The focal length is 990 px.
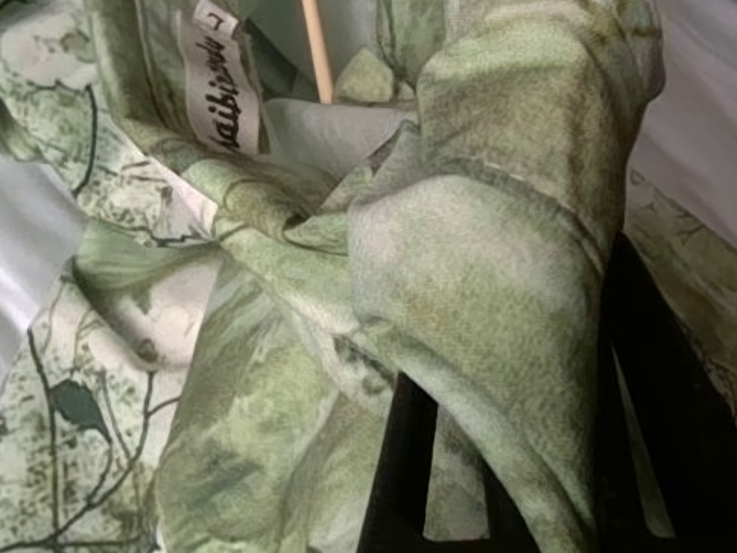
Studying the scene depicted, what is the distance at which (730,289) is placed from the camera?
1.555 feet

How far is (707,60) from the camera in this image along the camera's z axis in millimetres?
555

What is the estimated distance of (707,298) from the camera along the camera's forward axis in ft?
1.51

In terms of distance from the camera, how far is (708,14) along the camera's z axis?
1.867 ft

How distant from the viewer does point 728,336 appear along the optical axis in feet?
1.51

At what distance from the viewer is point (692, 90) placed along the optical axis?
1.765 feet
